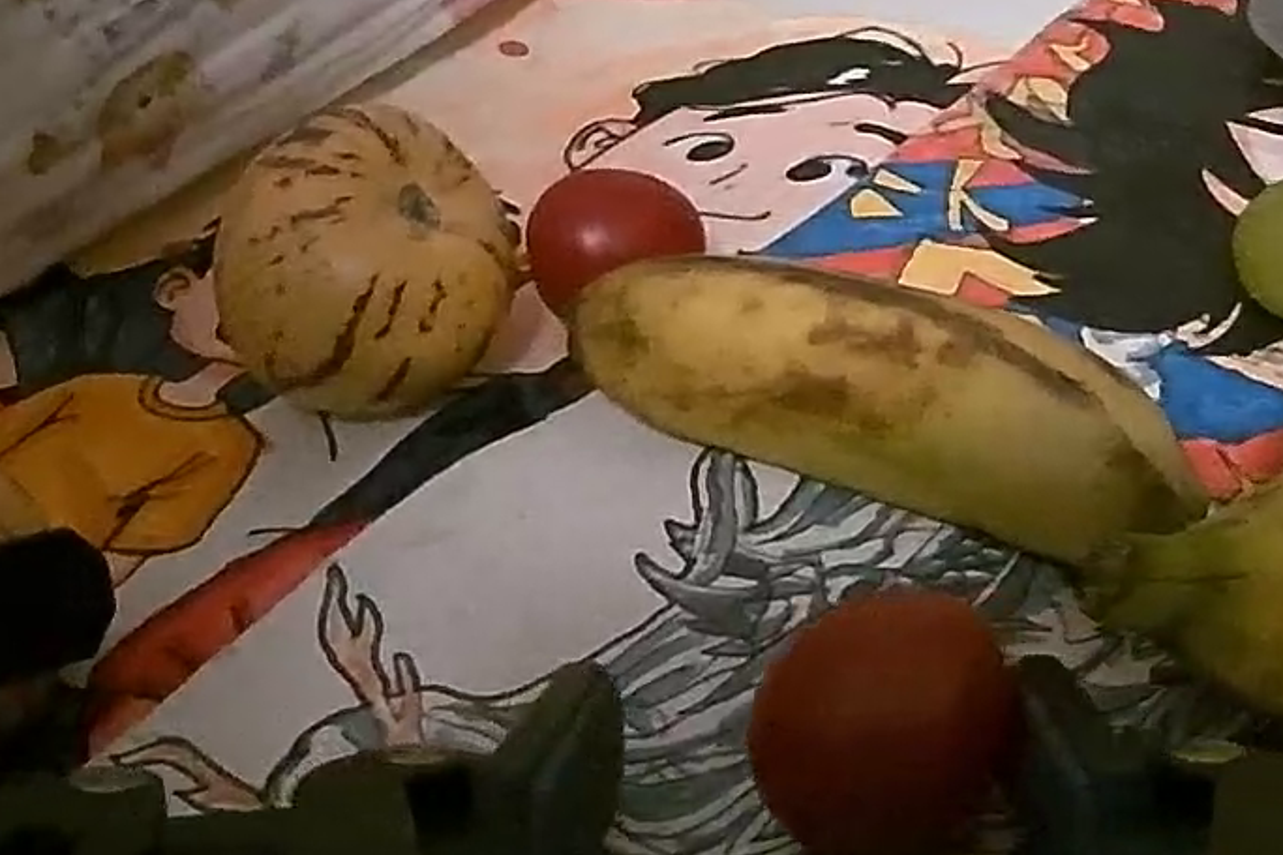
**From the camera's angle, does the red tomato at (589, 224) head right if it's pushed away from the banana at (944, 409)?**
no

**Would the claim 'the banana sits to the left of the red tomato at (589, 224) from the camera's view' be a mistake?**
yes

